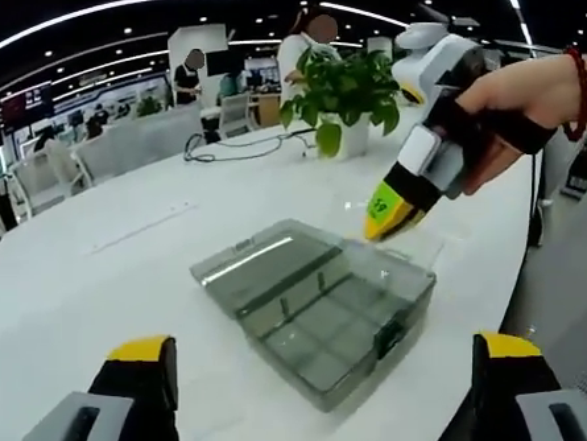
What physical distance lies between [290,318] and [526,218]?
0.446 metres

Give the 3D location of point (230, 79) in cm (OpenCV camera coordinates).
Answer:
(-93.7, -197.2, 352.1)

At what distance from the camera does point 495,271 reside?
28.4 centimetres

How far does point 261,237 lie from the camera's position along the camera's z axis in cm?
37.7

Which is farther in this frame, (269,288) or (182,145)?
(182,145)

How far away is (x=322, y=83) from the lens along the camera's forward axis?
0.666 metres

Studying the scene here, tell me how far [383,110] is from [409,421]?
0.672 meters

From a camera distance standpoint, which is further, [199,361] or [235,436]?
[199,361]

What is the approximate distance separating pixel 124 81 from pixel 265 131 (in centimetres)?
559.8

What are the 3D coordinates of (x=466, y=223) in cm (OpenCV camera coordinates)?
(27.9, 0.6, 39.0)

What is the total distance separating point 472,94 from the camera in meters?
0.150

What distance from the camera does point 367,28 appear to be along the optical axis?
4.640 metres

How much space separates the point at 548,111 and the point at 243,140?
43.27 inches

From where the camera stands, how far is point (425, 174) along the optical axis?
6.94 inches

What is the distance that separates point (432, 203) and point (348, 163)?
530 millimetres

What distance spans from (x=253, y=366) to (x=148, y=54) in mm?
6652

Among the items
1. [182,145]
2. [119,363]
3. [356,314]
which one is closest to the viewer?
[119,363]

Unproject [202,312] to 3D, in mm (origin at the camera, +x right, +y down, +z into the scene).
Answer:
(-107, 106, 299)

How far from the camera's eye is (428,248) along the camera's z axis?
13.82 inches

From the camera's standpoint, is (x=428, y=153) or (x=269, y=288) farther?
(x=269, y=288)

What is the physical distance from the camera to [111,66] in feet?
14.440

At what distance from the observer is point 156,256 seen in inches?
16.21

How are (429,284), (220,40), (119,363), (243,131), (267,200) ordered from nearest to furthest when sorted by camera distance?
(119,363) → (429,284) → (267,200) → (243,131) → (220,40)
